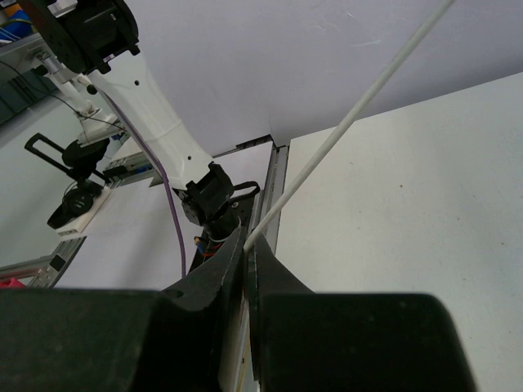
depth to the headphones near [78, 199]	33 in.
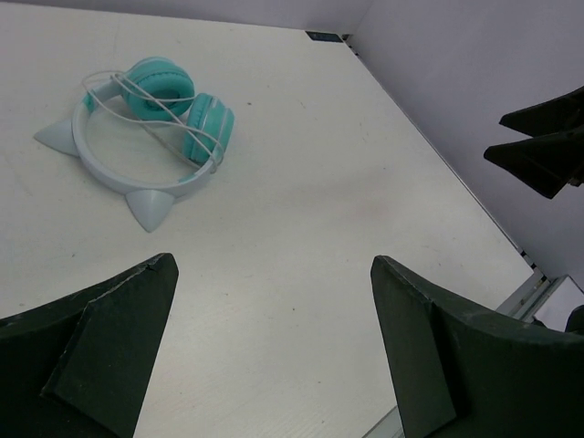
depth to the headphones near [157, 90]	17 in.
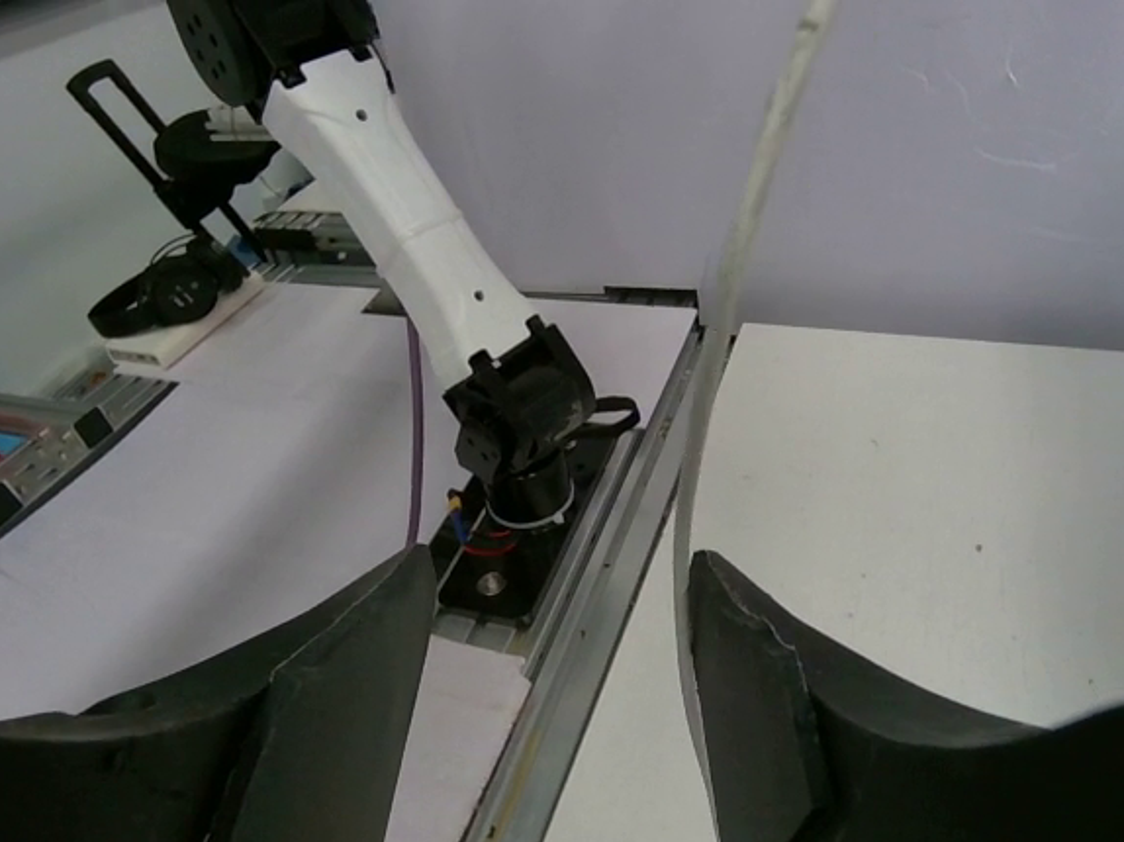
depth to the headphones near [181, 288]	31 in.
